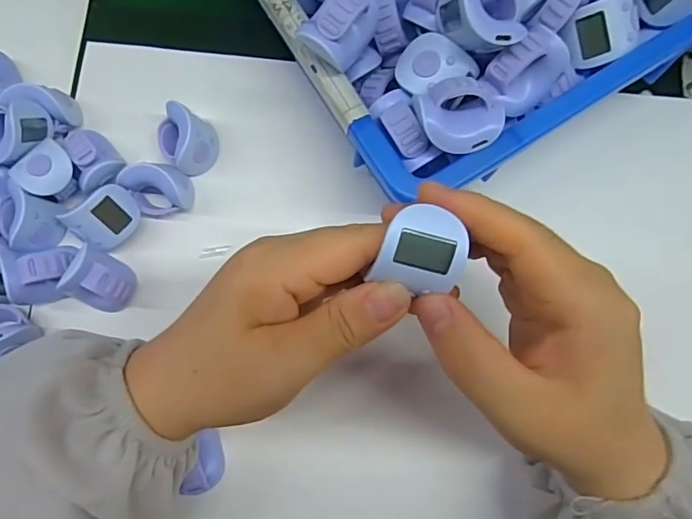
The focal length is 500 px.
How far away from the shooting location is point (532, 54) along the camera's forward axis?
0.245m

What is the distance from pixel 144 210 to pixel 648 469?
0.267 meters

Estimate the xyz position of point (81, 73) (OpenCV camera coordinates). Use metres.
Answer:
(-0.171, -0.119, 0.305)

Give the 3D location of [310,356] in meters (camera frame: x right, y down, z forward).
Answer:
(-0.014, 0.035, 0.181)

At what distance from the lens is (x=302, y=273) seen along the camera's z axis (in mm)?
184

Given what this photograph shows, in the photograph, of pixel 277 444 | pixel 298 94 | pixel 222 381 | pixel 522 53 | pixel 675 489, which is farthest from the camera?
pixel 298 94

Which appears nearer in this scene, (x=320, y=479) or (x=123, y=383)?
(x=123, y=383)

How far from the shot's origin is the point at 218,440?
26.7 cm

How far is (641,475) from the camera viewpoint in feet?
0.652

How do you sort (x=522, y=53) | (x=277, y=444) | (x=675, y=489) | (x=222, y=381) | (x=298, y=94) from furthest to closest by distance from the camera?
(x=298, y=94) → (x=277, y=444) → (x=522, y=53) → (x=675, y=489) → (x=222, y=381)

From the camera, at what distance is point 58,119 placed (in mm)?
278

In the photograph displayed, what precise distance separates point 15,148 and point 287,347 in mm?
199

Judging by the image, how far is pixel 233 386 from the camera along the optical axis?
17.9 cm

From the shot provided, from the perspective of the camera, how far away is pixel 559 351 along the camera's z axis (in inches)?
7.24

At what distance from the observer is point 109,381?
19.1 cm

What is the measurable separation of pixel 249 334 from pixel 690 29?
27.1 cm

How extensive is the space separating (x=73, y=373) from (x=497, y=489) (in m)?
0.217

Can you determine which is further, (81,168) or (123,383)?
(81,168)

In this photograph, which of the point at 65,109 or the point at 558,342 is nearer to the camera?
the point at 558,342

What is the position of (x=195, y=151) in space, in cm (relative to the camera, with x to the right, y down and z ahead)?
(-8.8, -6.2, 28.1)

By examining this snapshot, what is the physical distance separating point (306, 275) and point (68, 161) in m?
0.168

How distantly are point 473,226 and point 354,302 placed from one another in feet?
0.169

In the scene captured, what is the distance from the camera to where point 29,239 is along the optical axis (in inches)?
10.27
